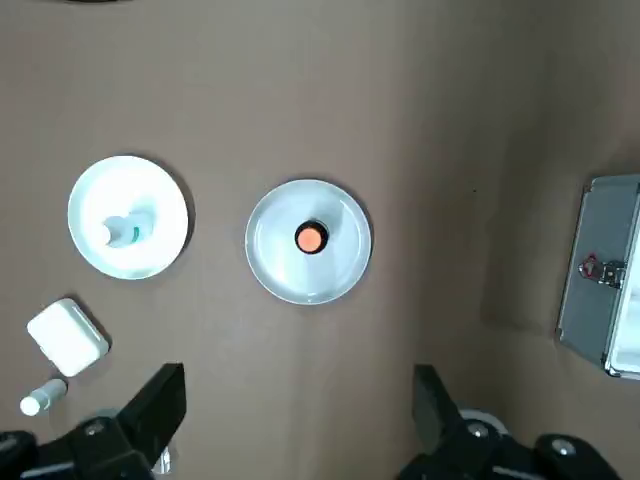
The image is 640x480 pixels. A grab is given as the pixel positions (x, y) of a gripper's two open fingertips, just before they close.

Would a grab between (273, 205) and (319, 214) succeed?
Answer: No

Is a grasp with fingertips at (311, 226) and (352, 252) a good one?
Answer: No

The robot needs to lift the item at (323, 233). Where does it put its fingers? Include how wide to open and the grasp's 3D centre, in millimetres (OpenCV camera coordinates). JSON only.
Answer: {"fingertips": [[291, 224], [332, 250]], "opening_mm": 64, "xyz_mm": [-13, -11, 514]}

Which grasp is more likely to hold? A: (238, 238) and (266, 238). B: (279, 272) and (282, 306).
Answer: A

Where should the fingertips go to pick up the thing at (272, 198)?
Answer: [[250, 204], [273, 219]]

